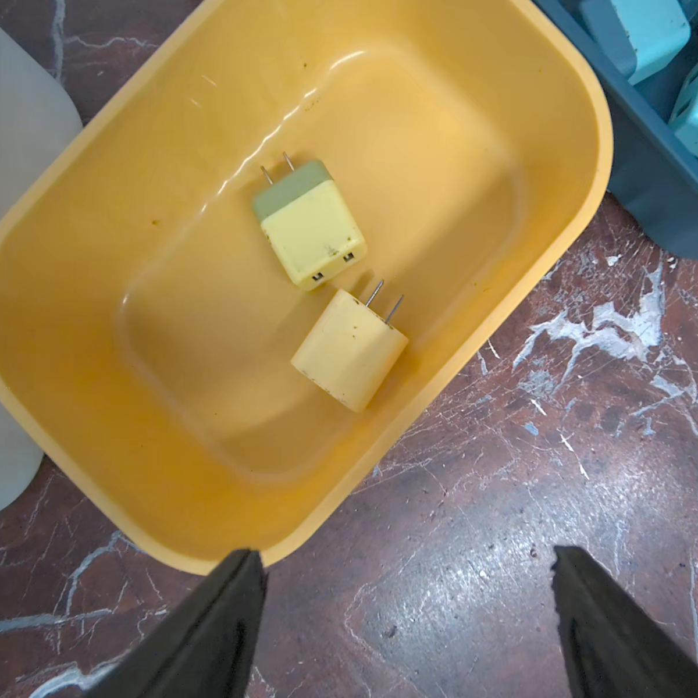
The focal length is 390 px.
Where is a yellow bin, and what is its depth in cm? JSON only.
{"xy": [91, 241], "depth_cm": 17.6}
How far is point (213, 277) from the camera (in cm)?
21.0
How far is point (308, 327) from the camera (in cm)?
21.0
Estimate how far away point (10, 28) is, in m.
0.218
